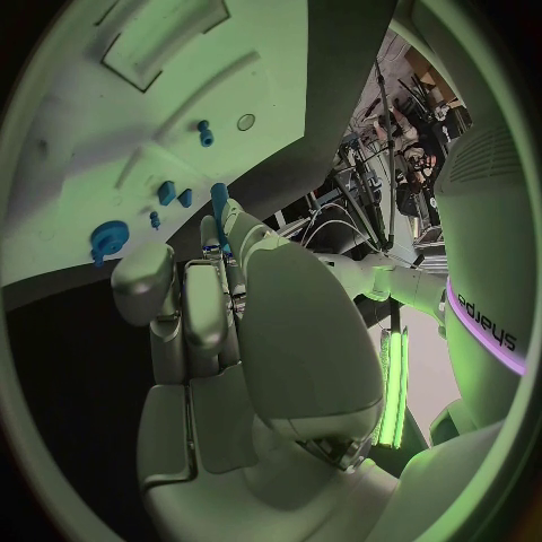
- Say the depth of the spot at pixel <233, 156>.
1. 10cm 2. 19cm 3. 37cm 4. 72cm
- 2. 19cm
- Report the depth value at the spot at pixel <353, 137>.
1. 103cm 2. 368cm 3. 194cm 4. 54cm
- 1. 103cm
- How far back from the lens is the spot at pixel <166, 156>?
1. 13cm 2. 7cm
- 1. 13cm
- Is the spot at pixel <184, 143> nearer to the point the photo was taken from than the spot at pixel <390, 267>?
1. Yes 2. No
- 1. Yes
